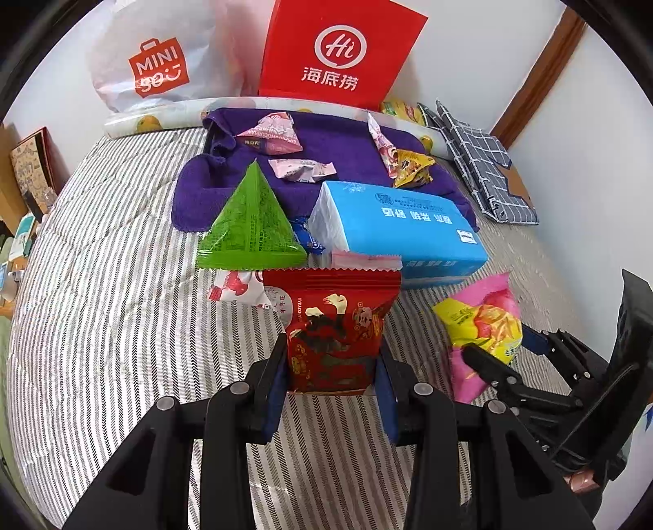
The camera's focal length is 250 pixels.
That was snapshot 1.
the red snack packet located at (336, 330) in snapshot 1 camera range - 95mm
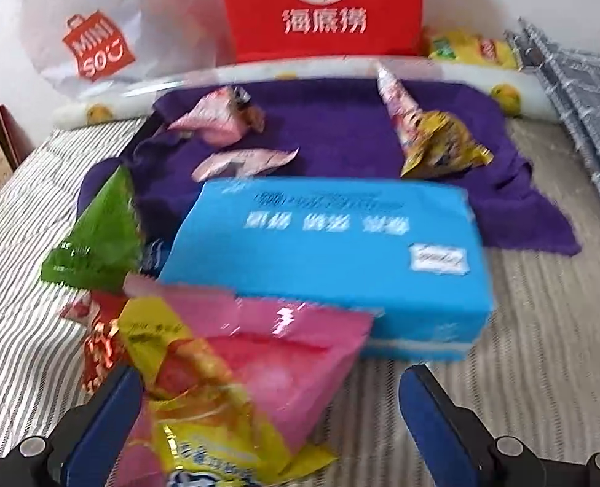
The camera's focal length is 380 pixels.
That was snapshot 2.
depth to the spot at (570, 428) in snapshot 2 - 148mm
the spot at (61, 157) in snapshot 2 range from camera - 404mm
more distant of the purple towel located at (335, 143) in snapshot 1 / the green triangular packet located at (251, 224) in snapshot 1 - The purple towel
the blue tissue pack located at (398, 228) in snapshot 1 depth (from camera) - 187mm
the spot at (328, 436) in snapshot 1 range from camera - 147mm
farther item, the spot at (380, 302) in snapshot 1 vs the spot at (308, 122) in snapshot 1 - The spot at (308, 122) in snapshot 1
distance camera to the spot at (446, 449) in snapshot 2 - 78mm
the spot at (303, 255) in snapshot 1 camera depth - 173mm
